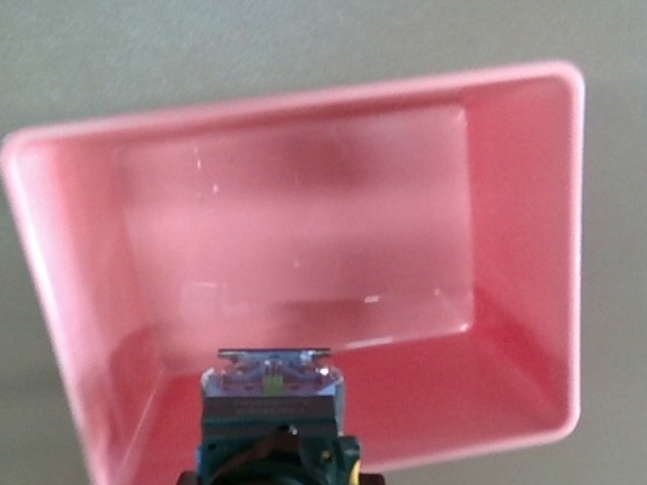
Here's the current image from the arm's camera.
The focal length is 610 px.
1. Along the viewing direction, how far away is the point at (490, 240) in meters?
0.224
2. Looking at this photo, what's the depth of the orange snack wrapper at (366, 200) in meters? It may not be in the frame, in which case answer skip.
skip
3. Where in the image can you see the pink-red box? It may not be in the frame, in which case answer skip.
(292, 270)
